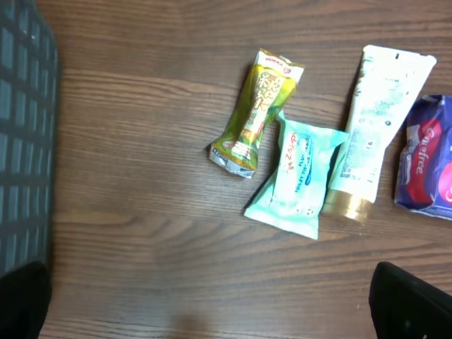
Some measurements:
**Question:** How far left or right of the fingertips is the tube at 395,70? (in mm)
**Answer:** right by 220 millimetres

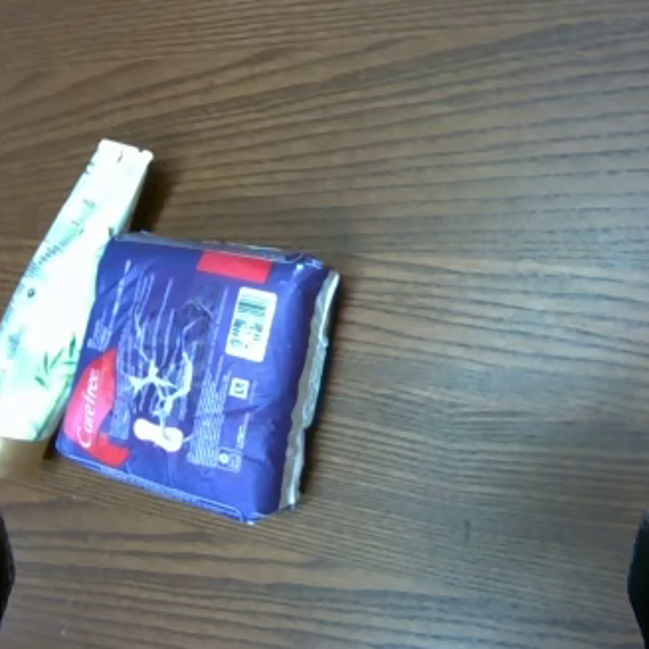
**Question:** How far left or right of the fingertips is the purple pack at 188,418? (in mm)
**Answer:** left by 62 millimetres

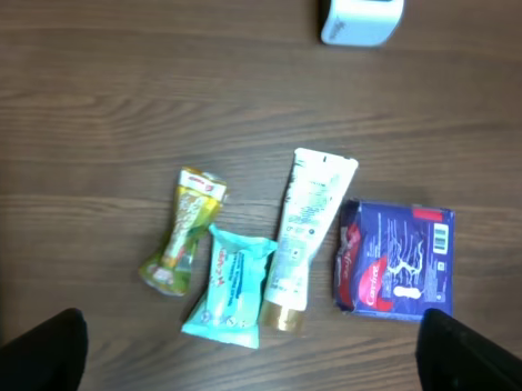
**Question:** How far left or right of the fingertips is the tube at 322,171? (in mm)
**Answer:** right by 92 millimetres

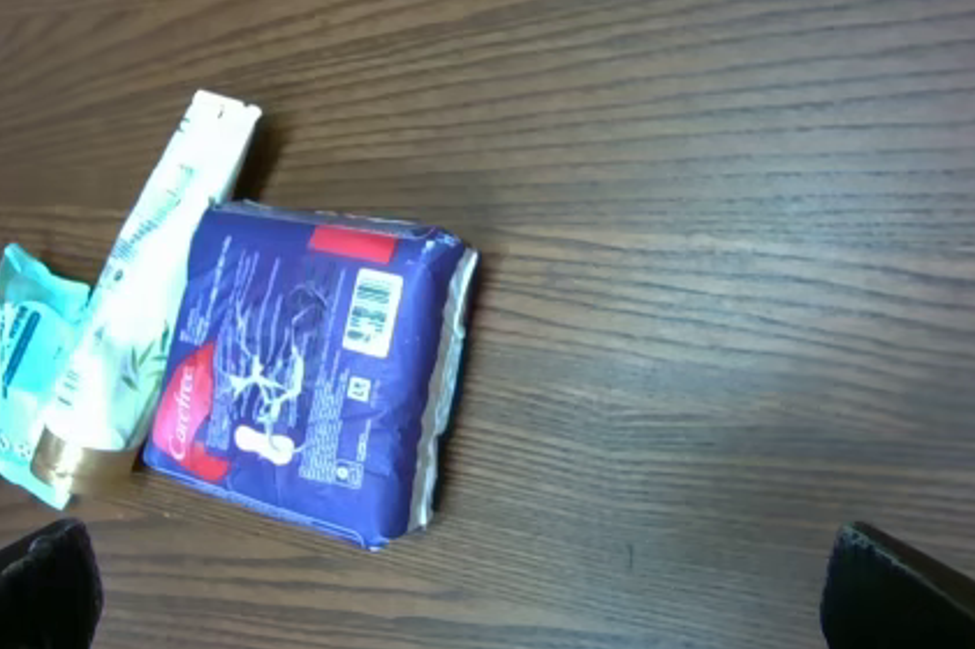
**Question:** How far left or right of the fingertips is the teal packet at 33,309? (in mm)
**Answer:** left by 231 millimetres

